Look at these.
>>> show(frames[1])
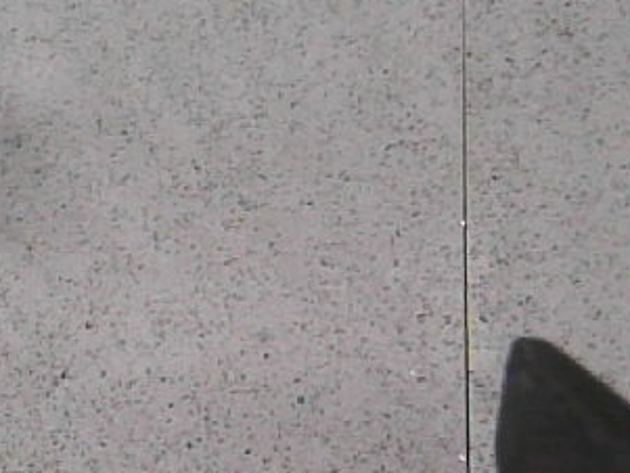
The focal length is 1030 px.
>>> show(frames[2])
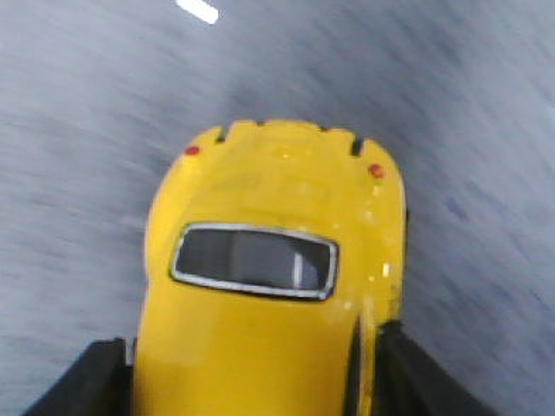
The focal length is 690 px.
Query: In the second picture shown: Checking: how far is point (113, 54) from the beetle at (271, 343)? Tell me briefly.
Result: Close to 0.127 metres.
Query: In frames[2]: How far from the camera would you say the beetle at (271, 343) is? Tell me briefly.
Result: 0.107 metres or so.
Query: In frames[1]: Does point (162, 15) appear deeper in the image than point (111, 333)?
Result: Yes.
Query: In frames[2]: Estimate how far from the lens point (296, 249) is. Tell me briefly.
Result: Around 0.111 metres.
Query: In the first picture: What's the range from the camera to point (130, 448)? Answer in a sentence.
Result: It's roughly 0.411 metres from the lens.
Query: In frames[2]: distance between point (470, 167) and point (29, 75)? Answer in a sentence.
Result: I get 0.135 metres.
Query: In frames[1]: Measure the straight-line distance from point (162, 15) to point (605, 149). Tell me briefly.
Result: Around 0.221 metres, point to point.
